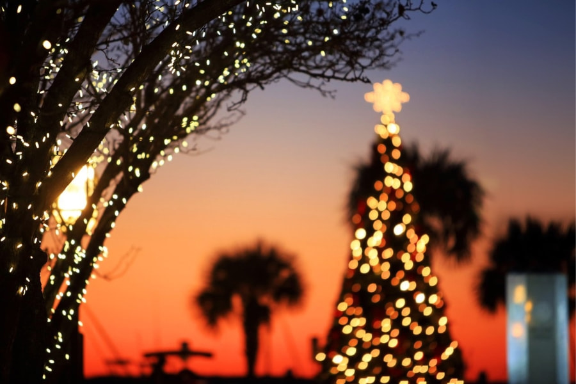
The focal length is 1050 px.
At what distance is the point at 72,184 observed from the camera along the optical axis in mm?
11023

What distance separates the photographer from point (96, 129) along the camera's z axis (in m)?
7.32

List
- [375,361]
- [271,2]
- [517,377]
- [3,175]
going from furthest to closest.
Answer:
1. [517,377]
2. [375,361]
3. [271,2]
4. [3,175]

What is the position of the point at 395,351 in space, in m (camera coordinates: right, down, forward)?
(1.59, 2.35, 15.55)

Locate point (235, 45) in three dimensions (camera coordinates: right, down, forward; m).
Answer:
(-0.56, -1.56, 11.23)

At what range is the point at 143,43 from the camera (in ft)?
26.9

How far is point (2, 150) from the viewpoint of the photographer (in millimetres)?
7160

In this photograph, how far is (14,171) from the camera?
720 centimetres

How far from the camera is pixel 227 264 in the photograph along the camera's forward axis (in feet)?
95.3

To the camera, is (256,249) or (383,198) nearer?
(383,198)

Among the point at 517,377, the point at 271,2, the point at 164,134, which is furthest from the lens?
the point at 517,377

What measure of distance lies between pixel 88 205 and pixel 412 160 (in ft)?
52.1

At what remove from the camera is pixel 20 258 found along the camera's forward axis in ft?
23.8

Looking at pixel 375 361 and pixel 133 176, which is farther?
pixel 375 361

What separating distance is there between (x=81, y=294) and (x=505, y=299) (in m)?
19.1

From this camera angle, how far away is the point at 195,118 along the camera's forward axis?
500 inches

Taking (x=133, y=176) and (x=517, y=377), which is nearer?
(x=133, y=176)

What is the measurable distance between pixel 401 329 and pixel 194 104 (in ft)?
18.9

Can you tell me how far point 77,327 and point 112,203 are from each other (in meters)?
1.74

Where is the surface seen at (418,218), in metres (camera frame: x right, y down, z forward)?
(2.01, 0.41, 16.17)

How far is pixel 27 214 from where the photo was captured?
7211 millimetres

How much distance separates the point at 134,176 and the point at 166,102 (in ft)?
4.29

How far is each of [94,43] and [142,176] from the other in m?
3.65
